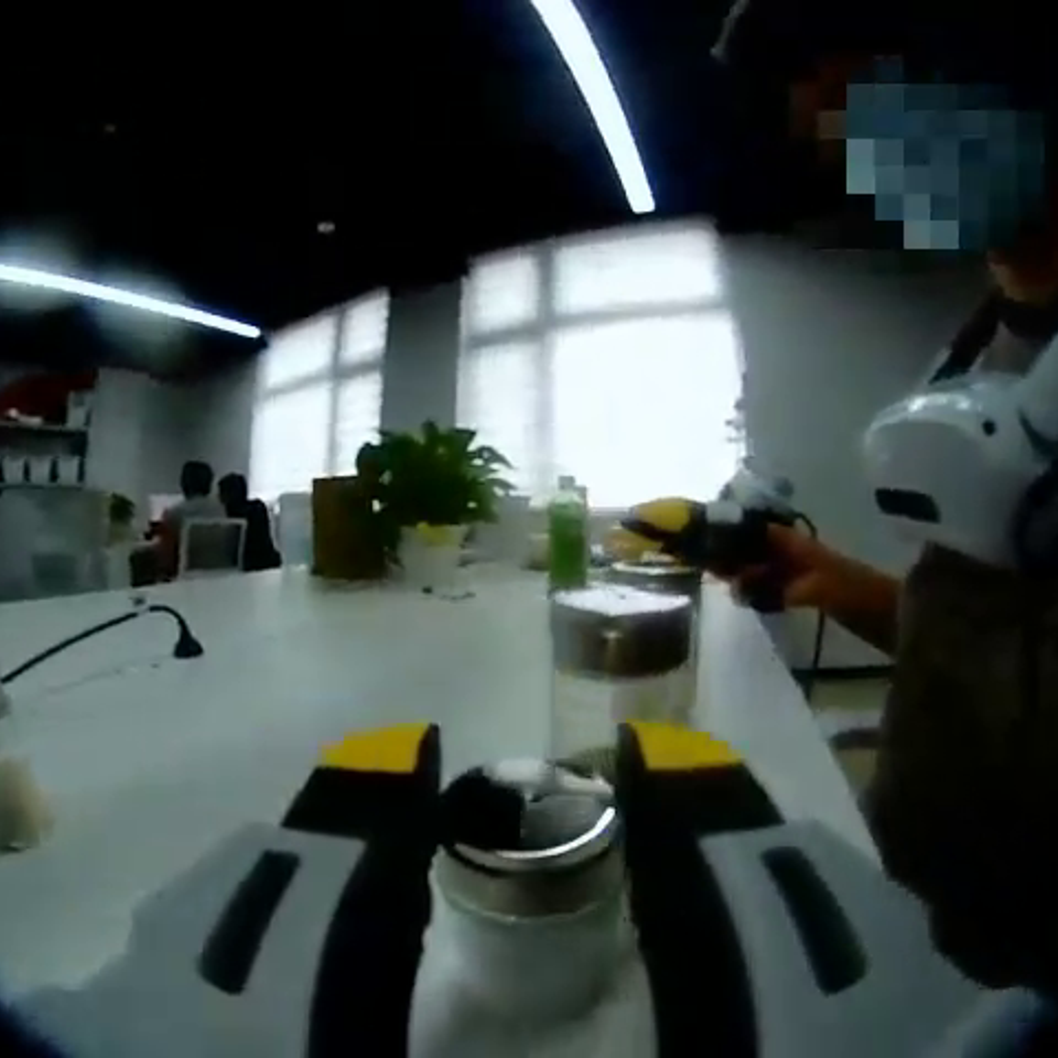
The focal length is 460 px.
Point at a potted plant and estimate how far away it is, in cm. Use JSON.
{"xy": [435, 483], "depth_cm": 101.5}
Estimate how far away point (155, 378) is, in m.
3.668
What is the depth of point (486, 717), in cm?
33.5
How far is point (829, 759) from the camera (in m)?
0.223
